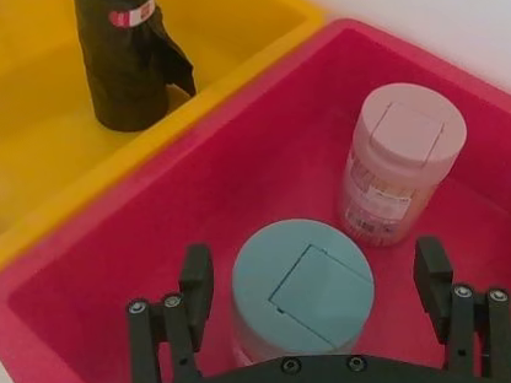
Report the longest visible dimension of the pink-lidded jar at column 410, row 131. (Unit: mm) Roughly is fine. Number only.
88
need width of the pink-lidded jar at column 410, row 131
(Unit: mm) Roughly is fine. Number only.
44
